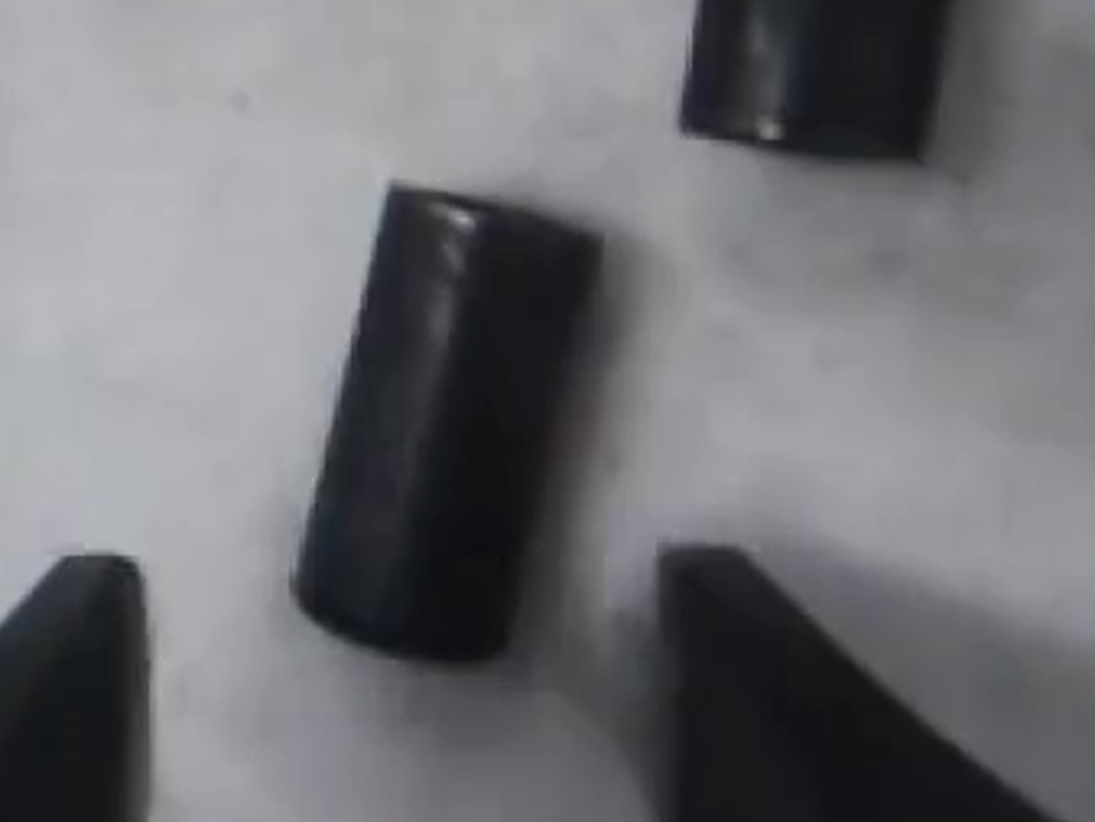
Measured along its longest side, the loose sleeve at column 446, row 423 is about 3.4 cm.
The white cloth at column 108, row 167 sits 14.3 cm from the camera.
The loose sleeve at column 446, row 423 is at a depth of 11.7 cm.
The real-world width of the loose sleeve at column 446, row 423 is close to 1.7 cm.
